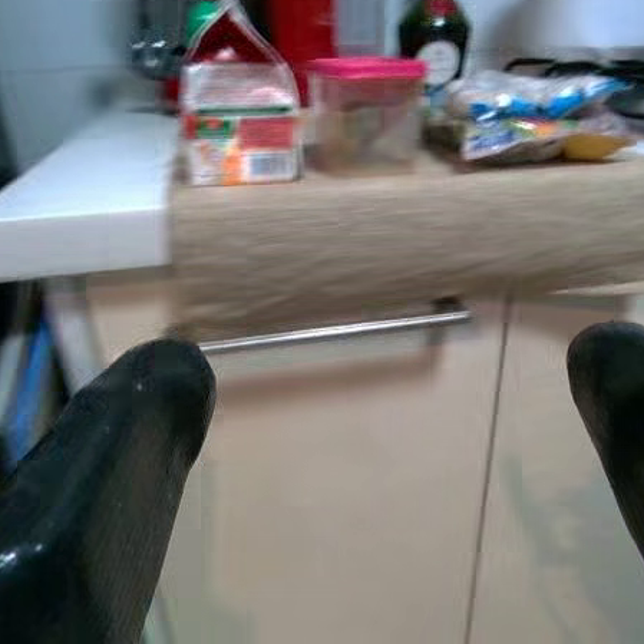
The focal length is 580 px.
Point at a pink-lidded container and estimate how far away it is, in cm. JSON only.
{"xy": [365, 99], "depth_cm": 34.3}
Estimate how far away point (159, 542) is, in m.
0.08
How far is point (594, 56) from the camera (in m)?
0.68
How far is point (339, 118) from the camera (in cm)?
34.5
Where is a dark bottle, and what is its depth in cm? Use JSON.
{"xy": [435, 26], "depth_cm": 74.4}
